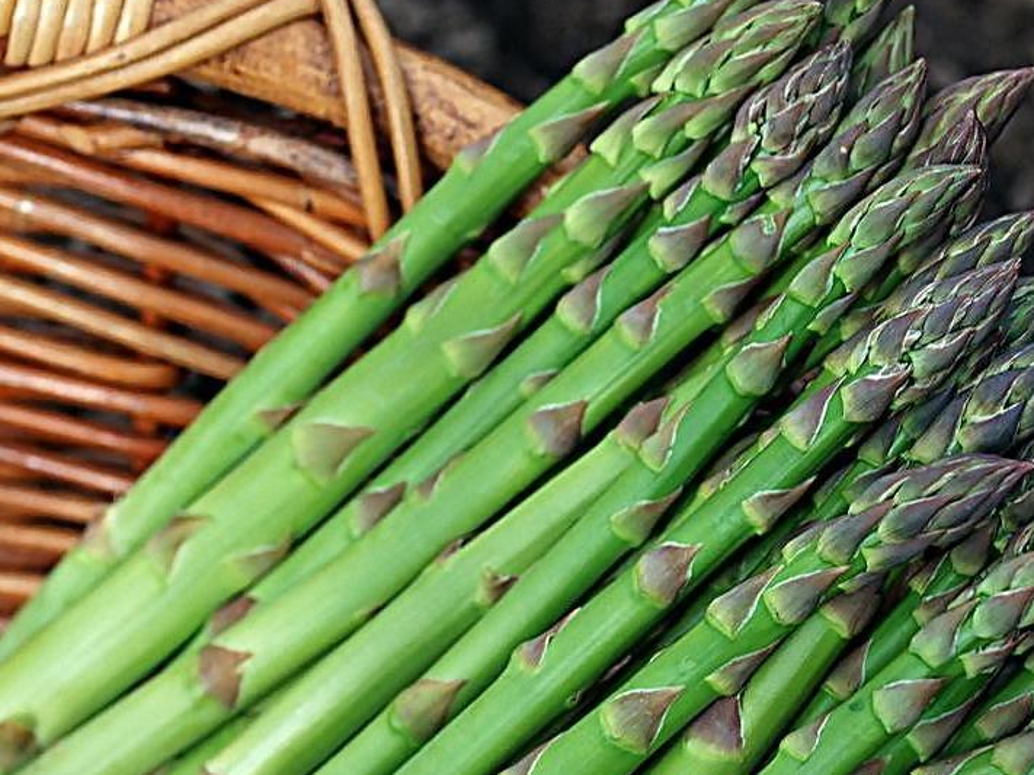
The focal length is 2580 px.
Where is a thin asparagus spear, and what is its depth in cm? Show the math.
Position in the image: (607, 292)
Endpoints: (253, 598), (847, 66)
Span in the image = sqrt((847 - 253)^2 + (598 - 66)^2) = 797 px
Real span ≈ 14.8 cm
Distance from the camera = focal length * real span / span in the image = 2580 * 14.8 / 797 = 47.9 cm
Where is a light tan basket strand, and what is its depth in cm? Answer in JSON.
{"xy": [389, 92], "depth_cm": 51.3}
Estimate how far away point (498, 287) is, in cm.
48.9
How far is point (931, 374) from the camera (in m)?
0.45
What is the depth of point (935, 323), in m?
0.45
